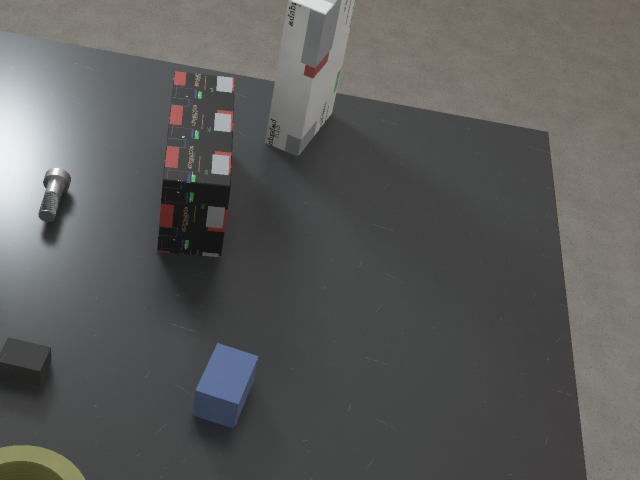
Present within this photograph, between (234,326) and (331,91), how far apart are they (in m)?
0.319

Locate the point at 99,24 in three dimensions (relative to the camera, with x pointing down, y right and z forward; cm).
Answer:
(-54.1, -55.4, 265.7)

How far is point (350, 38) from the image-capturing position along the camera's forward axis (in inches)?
109.99

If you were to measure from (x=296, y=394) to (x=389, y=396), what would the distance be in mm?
81

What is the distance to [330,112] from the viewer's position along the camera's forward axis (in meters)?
1.170

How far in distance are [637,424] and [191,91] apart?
1343 mm

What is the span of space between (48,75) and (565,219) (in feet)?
5.048

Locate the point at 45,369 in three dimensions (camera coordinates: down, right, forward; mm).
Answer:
(106, -225, 866)

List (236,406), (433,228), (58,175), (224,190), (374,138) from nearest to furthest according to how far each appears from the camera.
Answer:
(236,406) < (224,190) < (58,175) < (433,228) < (374,138)

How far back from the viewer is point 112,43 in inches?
102.75

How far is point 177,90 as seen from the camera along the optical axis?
3.330 feet

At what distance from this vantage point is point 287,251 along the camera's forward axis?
1016 millimetres

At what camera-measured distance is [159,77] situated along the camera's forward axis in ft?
3.854

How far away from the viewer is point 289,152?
1.118 m

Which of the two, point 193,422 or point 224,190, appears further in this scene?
point 224,190

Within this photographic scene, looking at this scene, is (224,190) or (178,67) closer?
(224,190)

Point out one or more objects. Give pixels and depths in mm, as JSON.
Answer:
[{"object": "block", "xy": [24, 361], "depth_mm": 853}, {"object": "bolt", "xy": [53, 192], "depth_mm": 994}]

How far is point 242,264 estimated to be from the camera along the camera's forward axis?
0.995 m
